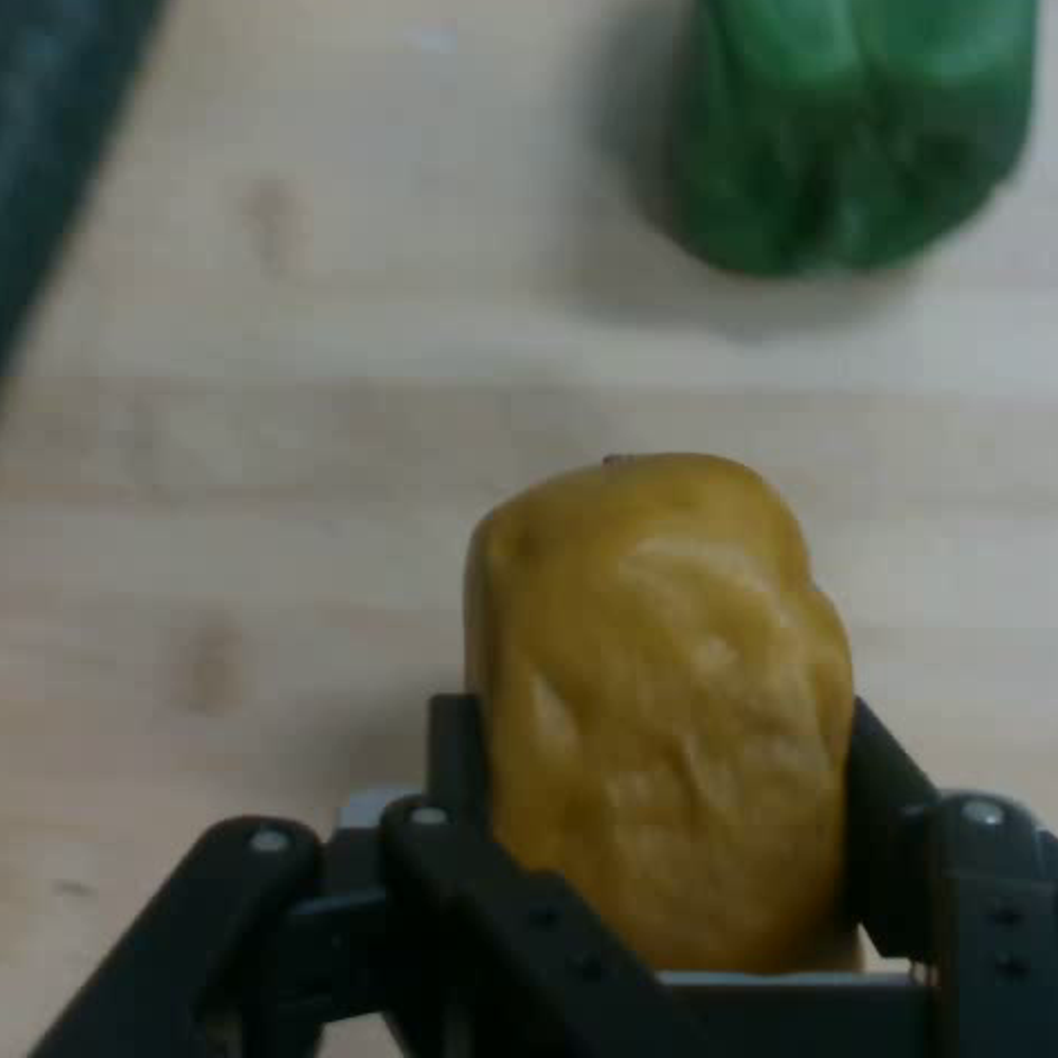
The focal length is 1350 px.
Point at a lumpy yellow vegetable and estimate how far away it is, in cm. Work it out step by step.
Pixel: (657, 653)
Opposite edges: (485, 713), (850, 713)
Span in pixels = 850 - 485 = 365 px
Actual span ≈ 4.2 cm
Distance from the camera = focal length · actual span / span in pixels = 1350 · 4.2 / 365 = 15.5 cm
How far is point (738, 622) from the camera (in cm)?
15.4
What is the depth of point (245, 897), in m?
0.122
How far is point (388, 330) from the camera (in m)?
0.287
